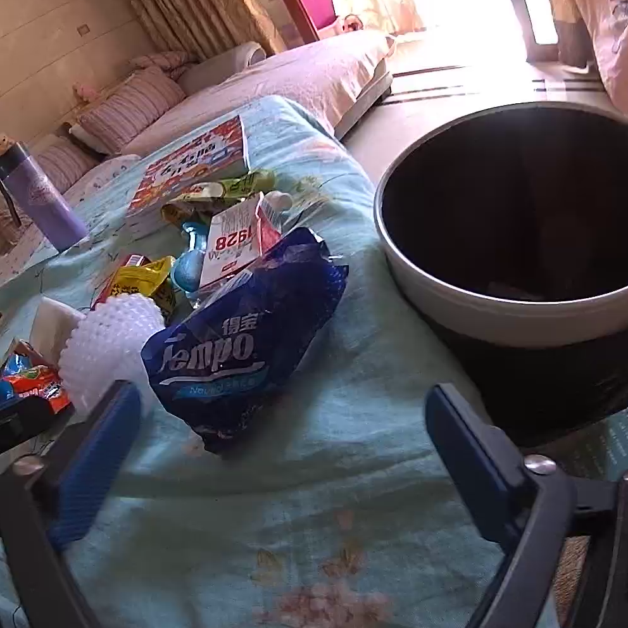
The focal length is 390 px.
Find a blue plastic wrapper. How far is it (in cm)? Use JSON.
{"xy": [217, 366], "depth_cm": 16.2}
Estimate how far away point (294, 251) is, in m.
0.171
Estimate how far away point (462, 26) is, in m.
2.480
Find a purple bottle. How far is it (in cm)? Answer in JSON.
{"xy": [17, 172], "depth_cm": 47.0}
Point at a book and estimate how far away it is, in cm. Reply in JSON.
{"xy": [217, 155], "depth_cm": 44.8}
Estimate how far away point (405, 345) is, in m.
0.167
